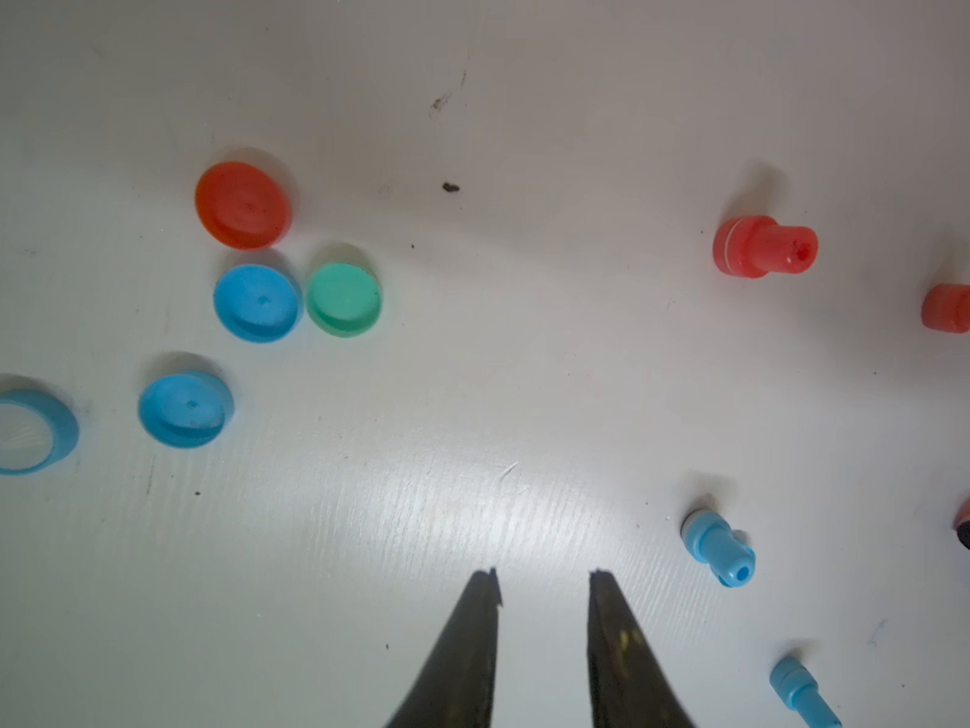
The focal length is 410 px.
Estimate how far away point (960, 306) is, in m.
0.225
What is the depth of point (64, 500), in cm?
14.8
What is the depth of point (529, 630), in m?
0.218
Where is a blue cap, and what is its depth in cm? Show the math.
Position in the image: (187, 403)
Edges: (174, 373), (198, 446)
Size in pixels = sqrt((198 - 174)^2 + (446 - 373)^2) = 77 px
True size: about 2.6 cm
Depth = focal length * true size / size in pixels = 410 * 2.6 / 77 = 13.8 cm
